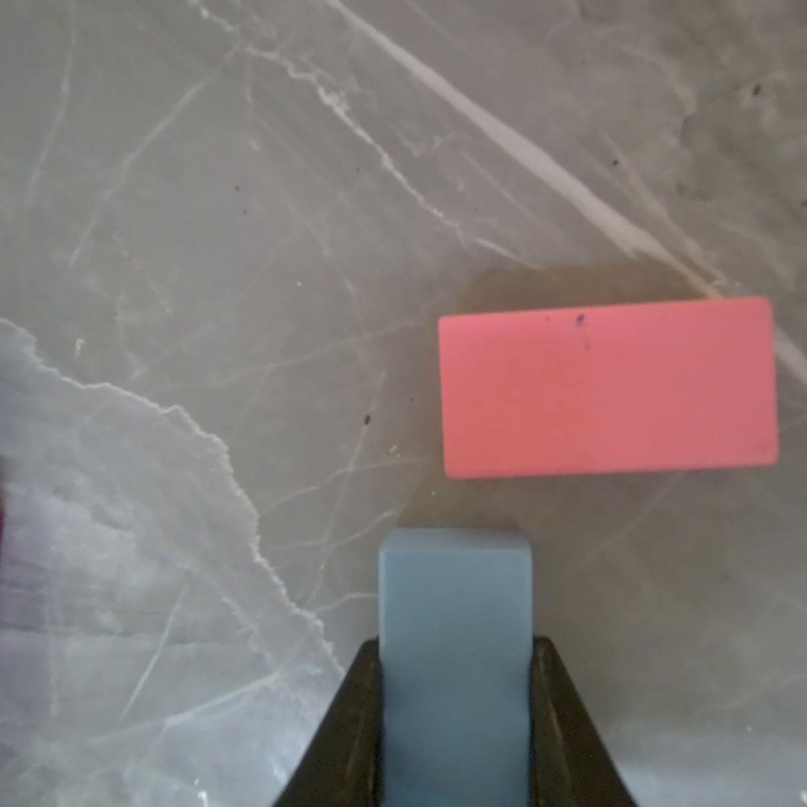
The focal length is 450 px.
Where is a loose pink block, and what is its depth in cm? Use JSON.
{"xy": [610, 389], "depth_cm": 8.2}
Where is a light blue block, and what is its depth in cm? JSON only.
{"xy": [456, 579], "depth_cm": 8.3}
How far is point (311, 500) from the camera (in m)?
0.100
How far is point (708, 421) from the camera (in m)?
0.081
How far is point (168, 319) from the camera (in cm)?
10.1
